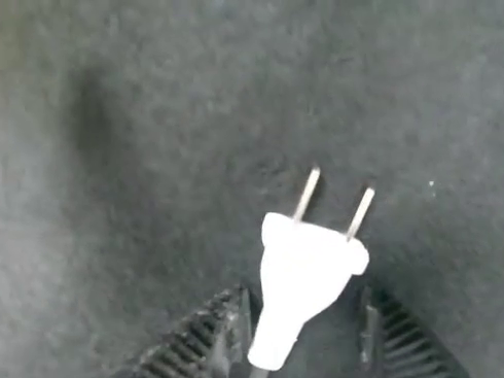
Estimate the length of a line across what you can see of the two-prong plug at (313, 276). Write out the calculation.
Real span ≈ 2.1 cm
Opposite edges: (260, 270), (348, 280)
Apparent span = √((348 − 260)² + (280 − 270)²) = 89 px
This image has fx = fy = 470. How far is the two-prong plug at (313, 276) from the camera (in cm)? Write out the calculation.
Distance = focal length × real span ÷ apparent span = 470 × 2.1 ÷ 89 = 11.1 cm
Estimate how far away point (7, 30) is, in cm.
9.1
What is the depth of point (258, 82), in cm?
9.4
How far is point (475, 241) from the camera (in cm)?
10.5
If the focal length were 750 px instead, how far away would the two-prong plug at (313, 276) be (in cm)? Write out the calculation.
Distance = focal length × real span ÷ apparent span = 750 × 2.1 ÷ 89 = 17.7 cm
